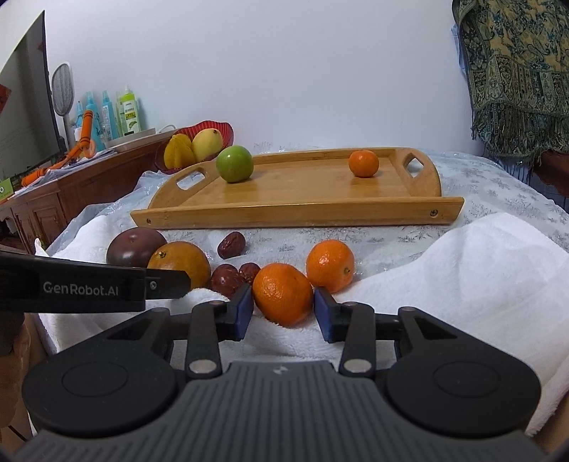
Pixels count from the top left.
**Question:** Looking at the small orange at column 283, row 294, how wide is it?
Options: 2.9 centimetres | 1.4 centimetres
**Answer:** 2.9 centimetres

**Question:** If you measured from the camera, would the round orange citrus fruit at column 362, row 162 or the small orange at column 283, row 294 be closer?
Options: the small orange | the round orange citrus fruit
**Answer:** the small orange

